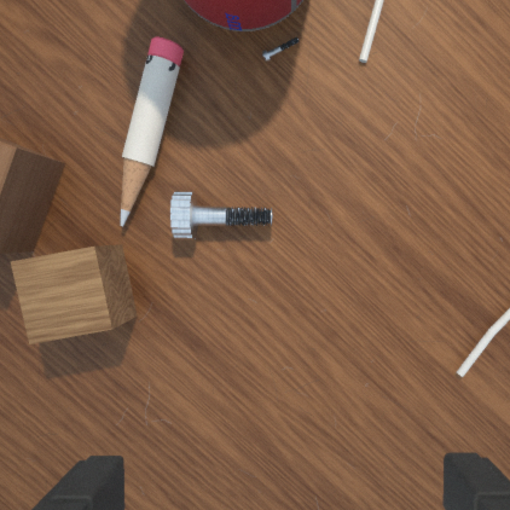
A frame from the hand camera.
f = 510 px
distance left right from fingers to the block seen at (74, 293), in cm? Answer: Close to 9.5 cm to the left.
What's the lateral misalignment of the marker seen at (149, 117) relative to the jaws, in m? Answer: Looks like 0.065 m to the left.
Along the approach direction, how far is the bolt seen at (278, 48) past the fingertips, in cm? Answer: 12.5 cm along the approach axis.
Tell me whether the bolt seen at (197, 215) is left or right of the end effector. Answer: Left for the bolt seen at (197, 215).
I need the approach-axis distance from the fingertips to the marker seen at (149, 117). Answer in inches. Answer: Around 4.5 in forward.
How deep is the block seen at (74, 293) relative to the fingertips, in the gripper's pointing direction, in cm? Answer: Around 9.5 cm forward.
